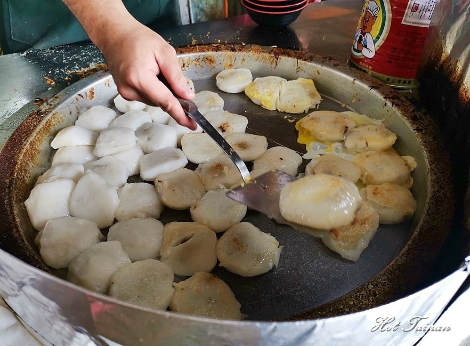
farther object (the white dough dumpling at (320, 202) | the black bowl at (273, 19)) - the black bowl
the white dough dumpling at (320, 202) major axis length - 8.6 centimeters
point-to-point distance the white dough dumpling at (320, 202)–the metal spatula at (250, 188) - 7.9 centimeters
